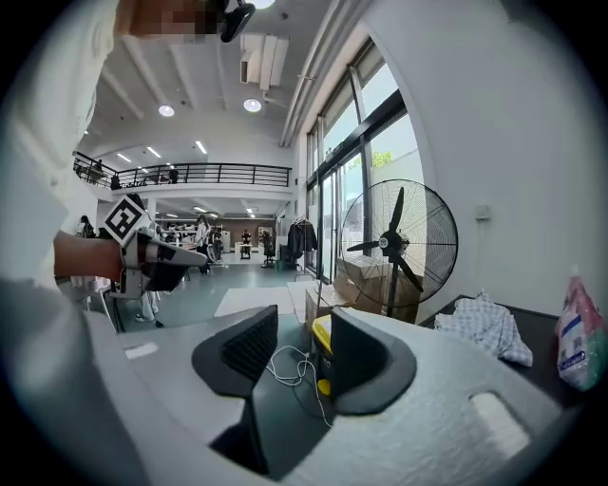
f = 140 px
From where this photo was taken, how far away is the surface at (408,155)? Answer: Measured from the camera, the surface at (408,155) is 3.7 feet away.
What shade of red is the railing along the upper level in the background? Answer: The railing along the upper level is not red; it is black.
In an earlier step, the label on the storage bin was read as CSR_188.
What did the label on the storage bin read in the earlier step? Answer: The label on the storage bin read CSR_188.
please estimate depth for the fan at (399,243) Answer: The photo places the fan at (399,243) at a depth of 2.5 feet.
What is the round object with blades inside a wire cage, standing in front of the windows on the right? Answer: A large fan
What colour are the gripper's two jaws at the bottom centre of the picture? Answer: The gripper's two jaws are black.
